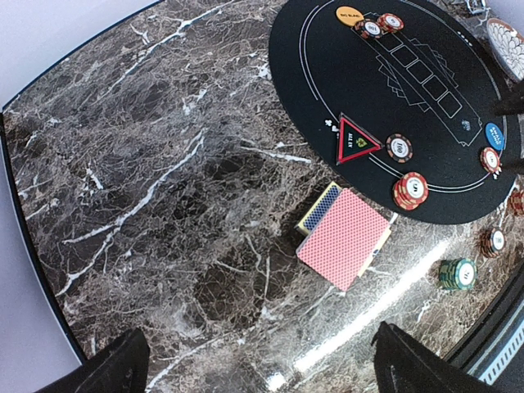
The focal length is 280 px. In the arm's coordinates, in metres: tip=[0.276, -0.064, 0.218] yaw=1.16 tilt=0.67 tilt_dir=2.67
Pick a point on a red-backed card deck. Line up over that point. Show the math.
Red-backed card deck: pixel (337, 249)
Going straight down, the gripper lands at: (251, 294)
Offset right in the picture ≈ 0.086 m
Offset up in the picture ≈ 0.045 m
Picture right, in the arm's axes = (cos(yaw), sin(yaw)) = (cos(1.16), sin(1.16)) = (0.399, 0.917)
Picture up, in the arm's axes = (-sin(yaw), cos(yaw)) = (-0.917, 0.399)
Move = offset right × picture right + offset up × picture up = 0.086 × (0.399, 0.917) + 0.045 × (-0.917, 0.399) = (-0.007, 0.097) m
New position = tip + move = (0.276, -0.064) + (-0.007, 0.097) = (0.269, 0.033) m
Distance to move = √((-0.007)² + 0.097²) = 0.097 m
Lined up already (within 0.02 m)? 0.097 ≥ 0.02, so no
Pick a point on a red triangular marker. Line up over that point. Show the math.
Red triangular marker: pixel (357, 142)
Going straight down, the gripper lands at: (251, 294)
Offset right in the picture ≈ 0.133 m
Offset up in the picture ≈ 0.173 m
Picture right, in the arm's axes = (cos(yaw), sin(yaw)) = (cos(1.16), sin(1.16)) = (0.399, 0.917)
Picture up, in the arm's axes = (-sin(yaw), cos(yaw)) = (-0.917, 0.399)
Move = offset right × picture right + offset up × picture up = 0.133 × (0.399, 0.917) + 0.173 × (-0.917, 0.399) = (-0.106, 0.191) m
New position = tip + move = (0.276, -0.064) + (-0.106, 0.191) = (0.170, 0.127) m
Distance to move = √((-0.106)² + 0.191²) = 0.218 m
Lined up already (within 0.02 m)? 0.218 ≥ 0.02, so no
